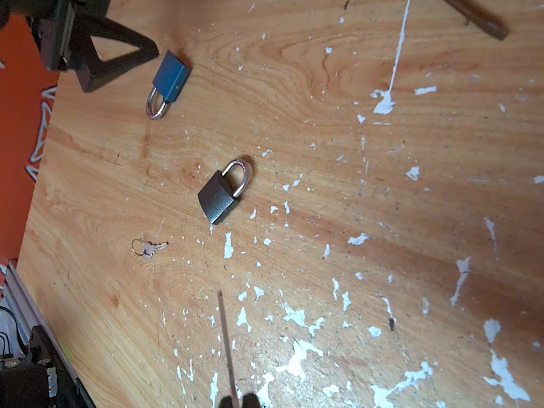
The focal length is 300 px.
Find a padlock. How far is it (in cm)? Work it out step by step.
Pixel: (218, 198)
Edges: (210, 178), (238, 201)
Size in the image = sqrt((238 - 210)^2 + (201 - 178)^2) = 36 px
Physical size: about 3.1 cm
Distance from the camera = focal length * physical size / size in the image = 300 * 3.1 / 36 = 25.8 cm
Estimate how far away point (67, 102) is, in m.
0.485
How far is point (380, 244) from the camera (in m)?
0.171
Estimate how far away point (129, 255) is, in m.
0.333
